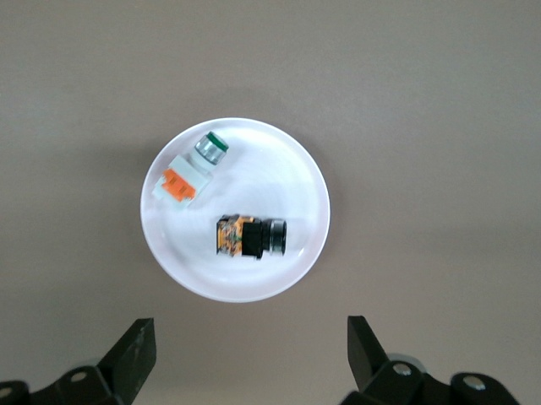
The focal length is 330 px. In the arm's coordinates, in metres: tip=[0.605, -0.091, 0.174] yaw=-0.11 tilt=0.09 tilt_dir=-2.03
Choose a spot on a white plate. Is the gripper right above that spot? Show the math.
White plate: pixel (267, 177)
Going straight down, the gripper lands at: (264, 234)
Offset right in the picture: about 0.003 m
Offset up in the picture: about 0.053 m
Picture right, in the arm's axes = (cos(yaw), sin(yaw)) = (cos(-0.11), sin(-0.11)) = (0.994, -0.110)
Picture up, in the arm's axes = (-sin(yaw), cos(yaw)) = (0.110, 0.994)
Move = offset right * picture right + offset up * picture up = 0.003 * (0.994, -0.110) + 0.053 * (0.110, 0.994) = (0.009, 0.052) m
New position = tip + move = (0.605, -0.091) + (0.009, 0.052) = (0.614, -0.039) m
Distance to move = sqrt(0.009^2 + 0.052^2) = 0.053 m
Lined up (within 0.02 m)? 0.053 >= 0.02, so no
